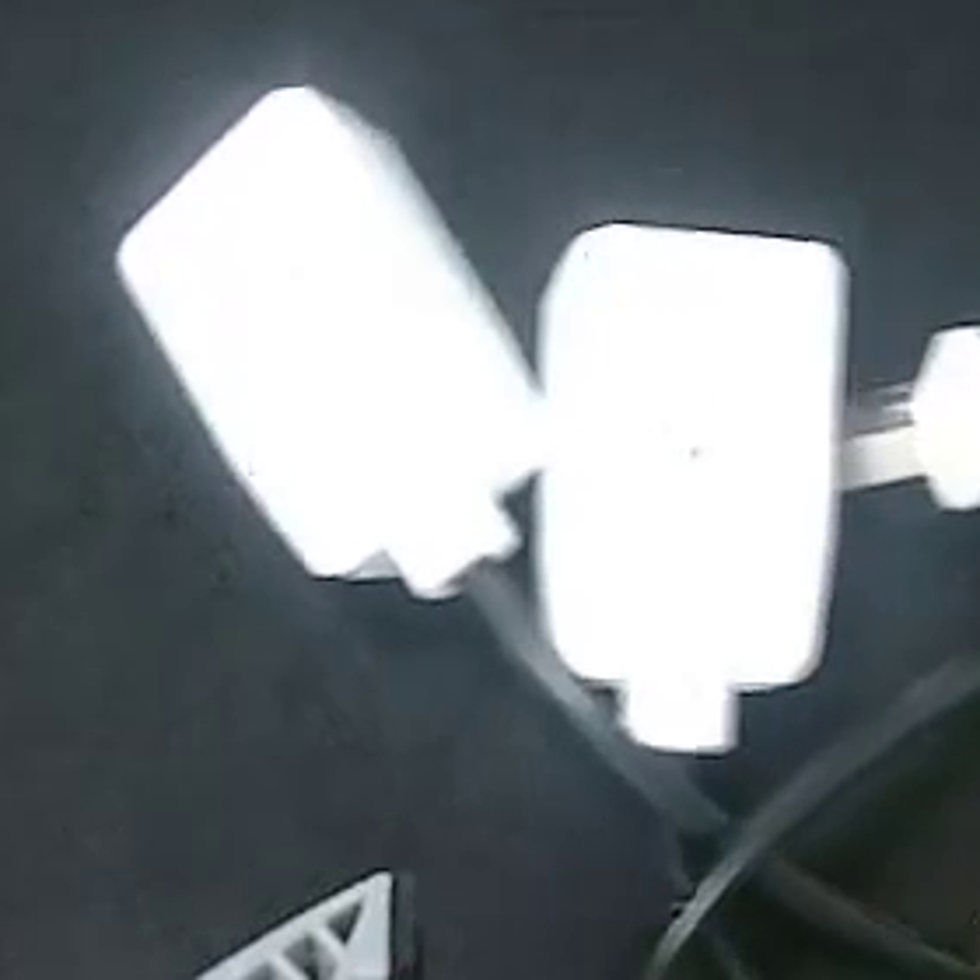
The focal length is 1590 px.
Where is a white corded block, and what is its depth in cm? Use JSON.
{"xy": [344, 358], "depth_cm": 17.3}
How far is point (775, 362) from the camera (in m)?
0.17
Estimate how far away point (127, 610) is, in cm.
18.8
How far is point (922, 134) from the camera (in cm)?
20.0
